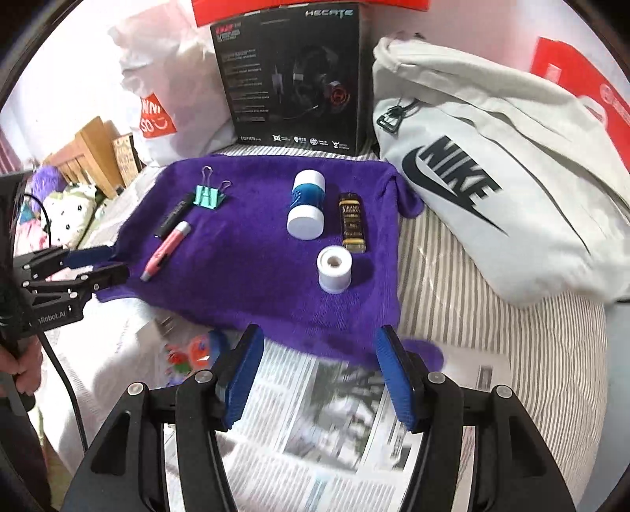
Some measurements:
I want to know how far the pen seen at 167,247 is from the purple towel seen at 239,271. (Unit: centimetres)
~10.2 centimetres

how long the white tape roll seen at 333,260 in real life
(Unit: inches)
around 1.7 inches

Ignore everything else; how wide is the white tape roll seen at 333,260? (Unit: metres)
Best guess: 0.026 metres.

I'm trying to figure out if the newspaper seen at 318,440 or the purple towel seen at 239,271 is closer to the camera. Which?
The newspaper is nearer the lens.

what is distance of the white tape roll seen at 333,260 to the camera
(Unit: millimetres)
The camera is 204 millimetres from the white tape roll seen at 333,260.

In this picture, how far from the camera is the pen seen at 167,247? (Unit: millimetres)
Around 242 millimetres.

